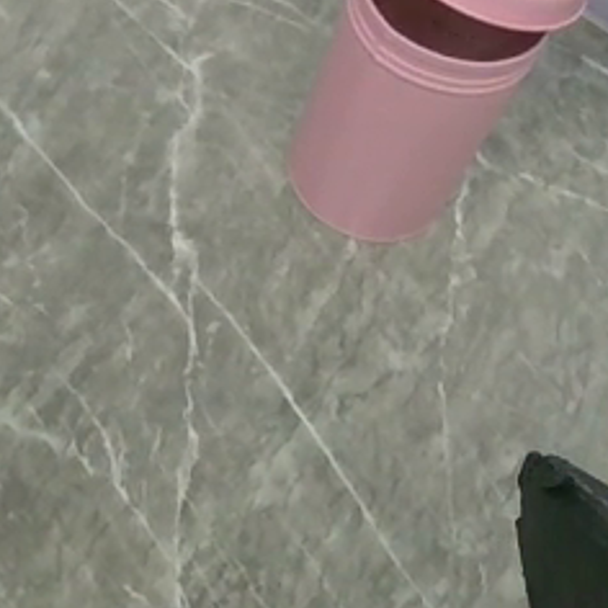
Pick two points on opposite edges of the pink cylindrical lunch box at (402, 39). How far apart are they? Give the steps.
True size ~ 9.9 cm
Opposite edges: (345, 0), (504, 110)
Apparent size = sqrt((504 - 345)**2 + (110 - 0)**2) = 193 px
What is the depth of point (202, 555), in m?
0.508
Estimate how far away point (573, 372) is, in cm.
60.6
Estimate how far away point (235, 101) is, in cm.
64.4
